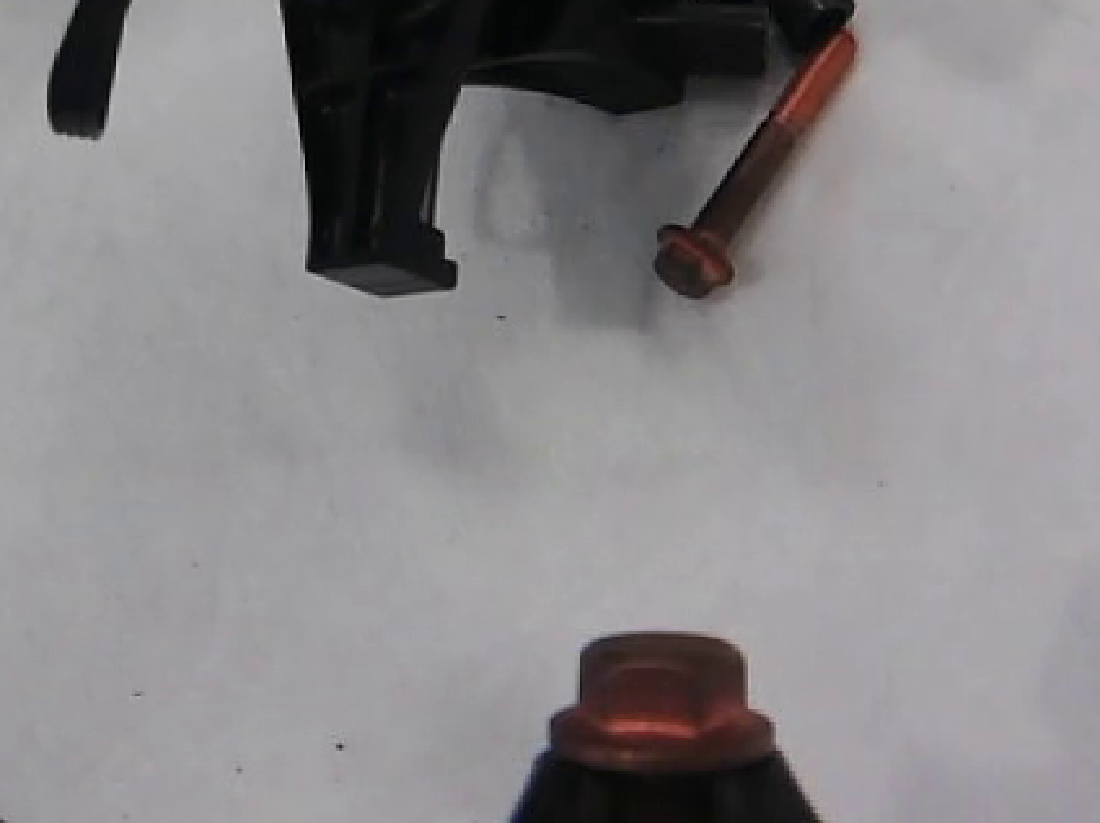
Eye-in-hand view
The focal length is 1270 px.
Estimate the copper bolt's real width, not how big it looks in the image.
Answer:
About 1.5 centimeters.
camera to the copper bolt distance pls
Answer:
I'd say 10.4 centimeters.
